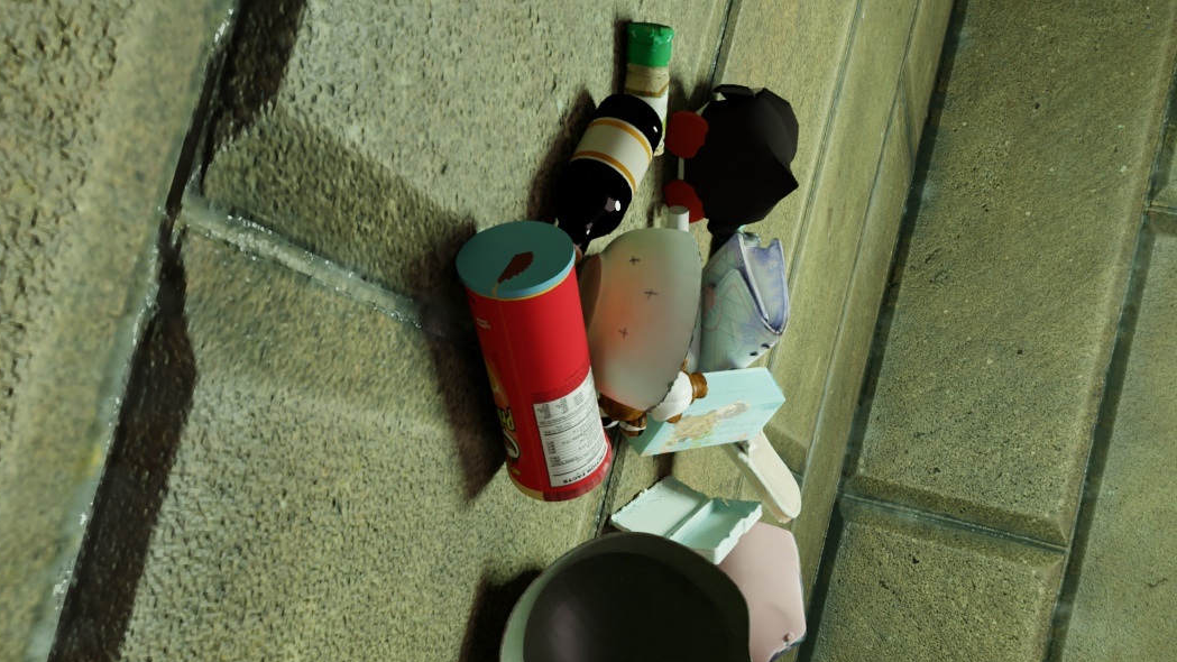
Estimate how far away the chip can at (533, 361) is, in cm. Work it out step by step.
Opposite edges: (506, 223), (575, 497)
Physical size across the view: about 21.4 cm
Apparent size = sqrt((575 - 506)^2 + (497 - 223)^2) = 283 px
Focal length: about 1030 px
Distance from the camera = focal length * physical size / apparent size = 1030 * 21.4 / 283 = 77.9 cm
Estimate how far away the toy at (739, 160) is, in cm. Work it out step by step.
Opposite edges: (729, 83), (729, 235)
Physical size across the view: about 16.2 cm
Apparent size = 235 - 83 = 152 px
Distance from the camera = focal length * physical size / apparent size = 1030 * 16.2 / 152 = 109.8 cm
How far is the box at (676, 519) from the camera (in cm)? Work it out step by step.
Opposite edges: (610, 522), (762, 510)
Physical size across the view: about 17.8 cm
Apparent size = sqrt((762 - 610)^2 + (522 - 510)^2) = 152 px
Distance from the camera = focal length * physical size / apparent size = 1030 * 17.8 / 152 = 120.6 cm
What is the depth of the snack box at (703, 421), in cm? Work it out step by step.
Opposite edges: (648, 419), (785, 398)
Physical size across the view: about 15.0 cm
Apparent size = sqrt((785 - 648)^2 + (419 - 398)^2) = 139 px
Distance from the camera = focal length * physical size / apparent size = 1030 * 15.0 / 139 = 111.2 cm
